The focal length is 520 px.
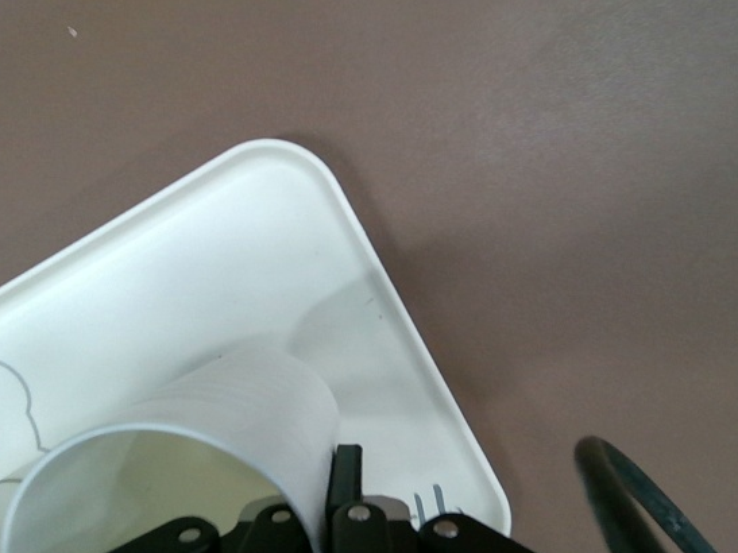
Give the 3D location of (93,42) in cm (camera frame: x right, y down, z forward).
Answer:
(-12.1, -10.3, 22.7)

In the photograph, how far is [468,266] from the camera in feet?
0.754

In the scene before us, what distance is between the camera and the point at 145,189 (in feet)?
0.772

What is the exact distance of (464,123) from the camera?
221 millimetres

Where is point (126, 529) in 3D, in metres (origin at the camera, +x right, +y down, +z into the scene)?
(-0.070, 0.073, 0.149)

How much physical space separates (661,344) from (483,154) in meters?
0.115

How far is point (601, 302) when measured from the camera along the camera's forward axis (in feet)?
0.747

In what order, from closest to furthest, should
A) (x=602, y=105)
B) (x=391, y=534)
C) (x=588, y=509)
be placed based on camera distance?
(x=391, y=534) → (x=602, y=105) → (x=588, y=509)

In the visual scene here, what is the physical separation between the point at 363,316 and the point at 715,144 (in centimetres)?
16.4

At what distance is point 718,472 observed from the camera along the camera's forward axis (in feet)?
0.769

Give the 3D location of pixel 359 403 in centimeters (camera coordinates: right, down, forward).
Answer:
(-0.4, 5.9, 24.0)

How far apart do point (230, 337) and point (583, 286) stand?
0.160 m

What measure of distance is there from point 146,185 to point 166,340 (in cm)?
7.2

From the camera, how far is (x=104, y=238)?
0.234 metres

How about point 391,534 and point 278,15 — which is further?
point 278,15

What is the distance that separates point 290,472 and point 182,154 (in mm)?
162

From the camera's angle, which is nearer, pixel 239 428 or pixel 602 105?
pixel 239 428

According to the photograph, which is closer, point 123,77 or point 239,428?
point 239,428

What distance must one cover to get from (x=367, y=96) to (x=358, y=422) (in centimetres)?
14.6

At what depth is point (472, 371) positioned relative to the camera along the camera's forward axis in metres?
0.236

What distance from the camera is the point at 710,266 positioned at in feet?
0.729

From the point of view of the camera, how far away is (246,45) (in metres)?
0.223

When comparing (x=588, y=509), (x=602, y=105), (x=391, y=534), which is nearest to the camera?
(x=391, y=534)
